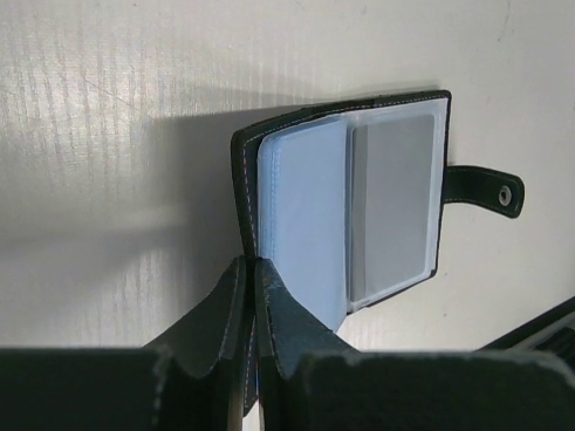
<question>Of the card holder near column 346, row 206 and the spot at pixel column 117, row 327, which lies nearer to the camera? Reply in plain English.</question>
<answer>The spot at pixel column 117, row 327 is closer to the camera.</answer>
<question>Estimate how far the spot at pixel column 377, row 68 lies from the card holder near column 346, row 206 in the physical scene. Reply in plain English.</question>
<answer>~0.065 m</answer>
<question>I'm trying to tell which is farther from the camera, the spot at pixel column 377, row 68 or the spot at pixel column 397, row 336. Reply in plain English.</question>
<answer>Probably the spot at pixel column 397, row 336.</answer>
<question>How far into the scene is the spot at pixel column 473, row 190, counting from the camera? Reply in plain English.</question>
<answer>About 0.241 m.</answer>
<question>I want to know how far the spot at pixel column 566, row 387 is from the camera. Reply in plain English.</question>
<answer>Looks like 0.035 m.</answer>
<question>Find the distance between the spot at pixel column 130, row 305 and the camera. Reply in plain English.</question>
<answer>I'd say 0.158 m.</answer>
